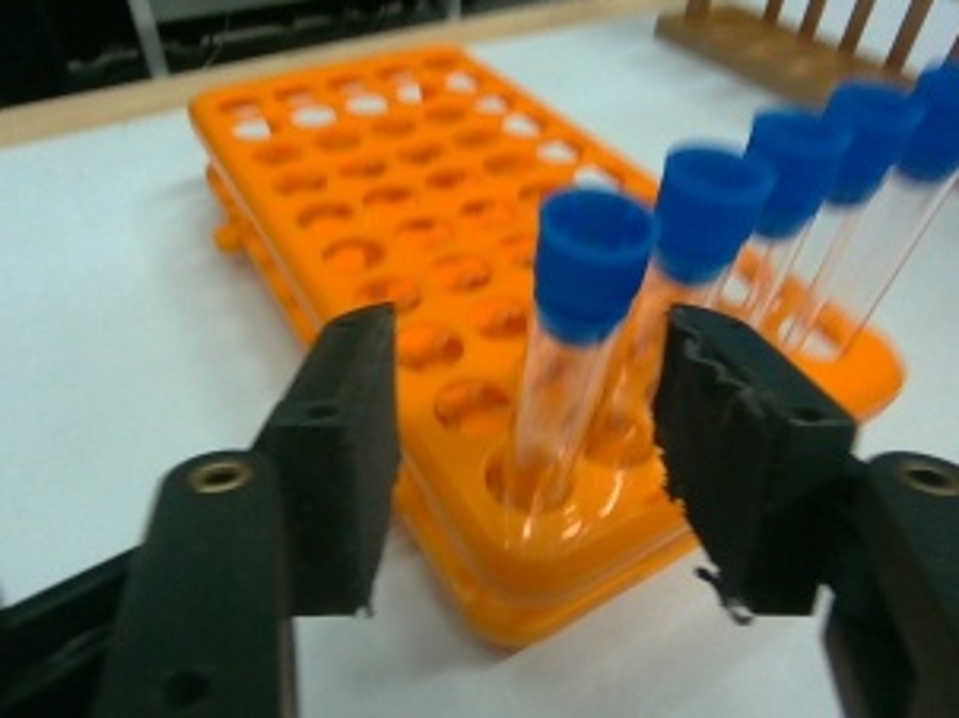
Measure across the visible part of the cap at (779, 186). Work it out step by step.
True size ≈ 2.1 cm
Opposite edges: (762, 232), (809, 114)
Apparent size = √((809 − 762)² + (232 − 114)²) = 127 px
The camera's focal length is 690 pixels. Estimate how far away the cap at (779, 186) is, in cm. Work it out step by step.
Depth = focal length × true size ÷ apparent size = 690 × 2.1 ÷ 127 = 11.4 cm
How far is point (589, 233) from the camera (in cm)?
9.7
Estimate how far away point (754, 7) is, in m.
0.505
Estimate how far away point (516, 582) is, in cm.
13.3
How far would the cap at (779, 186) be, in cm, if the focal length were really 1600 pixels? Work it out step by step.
Depth = focal length × true size ÷ apparent size = 1600 × 2.1 ÷ 127 = 26.5 cm
